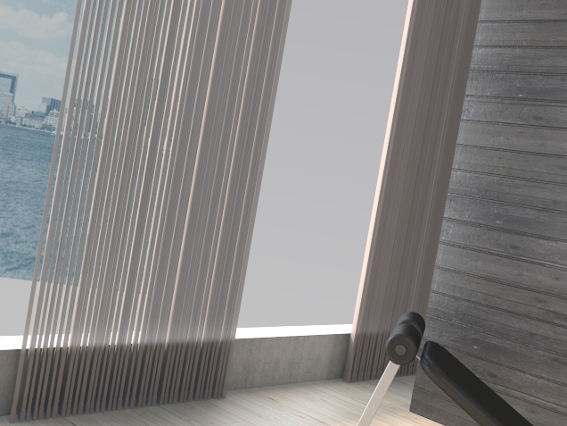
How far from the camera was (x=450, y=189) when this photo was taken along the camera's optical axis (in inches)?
159

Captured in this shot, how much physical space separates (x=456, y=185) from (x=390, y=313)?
3.29 ft

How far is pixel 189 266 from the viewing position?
11.6 feet

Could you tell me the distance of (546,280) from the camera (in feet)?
12.0

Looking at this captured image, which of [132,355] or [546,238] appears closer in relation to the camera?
[132,355]

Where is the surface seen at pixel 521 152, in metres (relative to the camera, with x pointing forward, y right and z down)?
(3.80, 1.14, -0.29)

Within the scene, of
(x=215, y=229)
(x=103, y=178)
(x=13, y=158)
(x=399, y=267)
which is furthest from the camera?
(x=13, y=158)

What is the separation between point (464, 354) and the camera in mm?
3916

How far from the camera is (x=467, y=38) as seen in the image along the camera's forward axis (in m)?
4.78

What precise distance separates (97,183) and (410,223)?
2.15m

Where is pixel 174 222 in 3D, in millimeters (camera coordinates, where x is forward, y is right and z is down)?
(3391, -470, 42)

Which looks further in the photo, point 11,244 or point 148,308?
point 11,244

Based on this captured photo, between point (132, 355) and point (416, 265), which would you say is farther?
point (416, 265)

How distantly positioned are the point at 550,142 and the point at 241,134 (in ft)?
4.72

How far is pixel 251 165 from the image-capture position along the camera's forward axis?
145 inches

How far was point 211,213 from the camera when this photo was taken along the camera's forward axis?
3540 mm

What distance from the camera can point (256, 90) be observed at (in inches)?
142

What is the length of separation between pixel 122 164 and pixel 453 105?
2371mm

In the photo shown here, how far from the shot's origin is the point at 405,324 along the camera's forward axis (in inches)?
86.1

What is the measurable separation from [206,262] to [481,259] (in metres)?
1.36

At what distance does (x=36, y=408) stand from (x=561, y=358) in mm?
2262

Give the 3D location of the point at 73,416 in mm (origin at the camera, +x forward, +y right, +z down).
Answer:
(3172, -841, 813)

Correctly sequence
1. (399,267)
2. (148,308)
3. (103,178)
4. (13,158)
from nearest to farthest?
1. (103,178)
2. (148,308)
3. (399,267)
4. (13,158)
